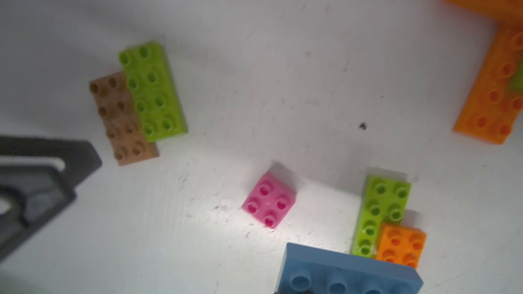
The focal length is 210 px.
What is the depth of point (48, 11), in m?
0.159
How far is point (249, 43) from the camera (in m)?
0.149
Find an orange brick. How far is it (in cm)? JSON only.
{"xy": [401, 245], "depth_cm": 16.1}
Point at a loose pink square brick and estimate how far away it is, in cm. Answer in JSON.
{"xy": [269, 200], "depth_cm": 15.9}
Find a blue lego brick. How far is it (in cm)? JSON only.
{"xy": [355, 287], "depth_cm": 8.8}
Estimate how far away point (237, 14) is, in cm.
14.6
